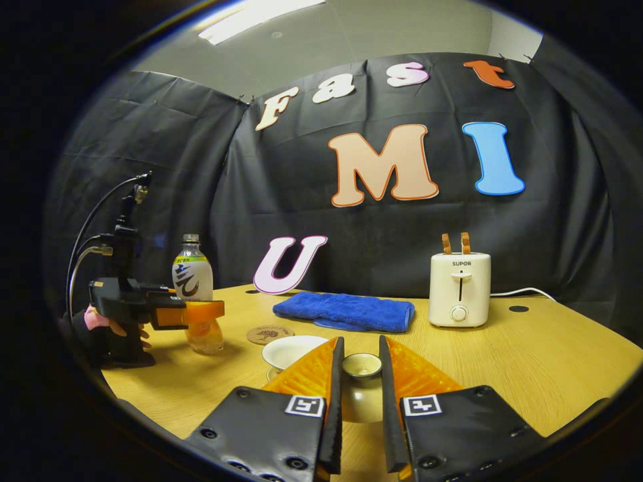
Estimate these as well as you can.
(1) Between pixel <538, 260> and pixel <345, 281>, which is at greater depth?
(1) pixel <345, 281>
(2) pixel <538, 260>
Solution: 1
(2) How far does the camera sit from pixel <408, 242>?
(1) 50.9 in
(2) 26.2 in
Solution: 2
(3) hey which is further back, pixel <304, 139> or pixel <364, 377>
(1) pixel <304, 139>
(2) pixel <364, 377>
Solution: 1
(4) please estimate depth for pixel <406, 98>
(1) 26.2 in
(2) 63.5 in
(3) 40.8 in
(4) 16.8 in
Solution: 1
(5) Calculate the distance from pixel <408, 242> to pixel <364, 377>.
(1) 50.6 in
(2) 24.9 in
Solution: 2
